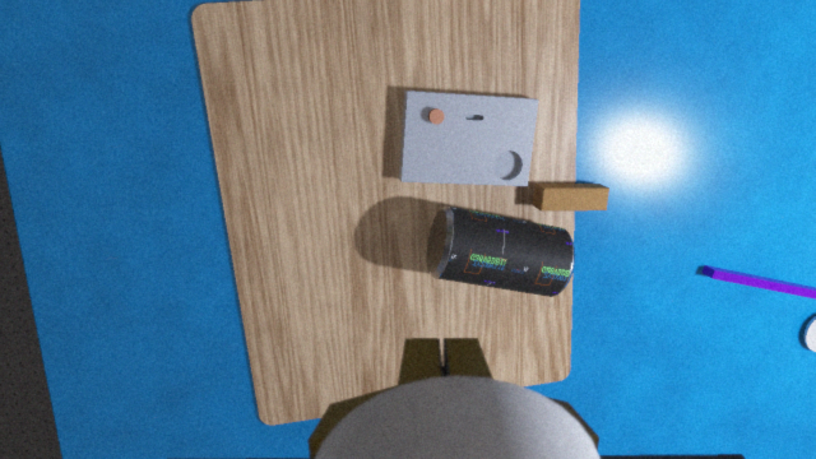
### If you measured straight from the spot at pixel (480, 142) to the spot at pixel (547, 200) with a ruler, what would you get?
Approx. 85 millimeters

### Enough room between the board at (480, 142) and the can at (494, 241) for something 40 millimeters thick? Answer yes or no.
No

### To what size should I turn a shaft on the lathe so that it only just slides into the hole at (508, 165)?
Approx. 28 millimeters

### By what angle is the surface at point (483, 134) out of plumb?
Approx. 90°

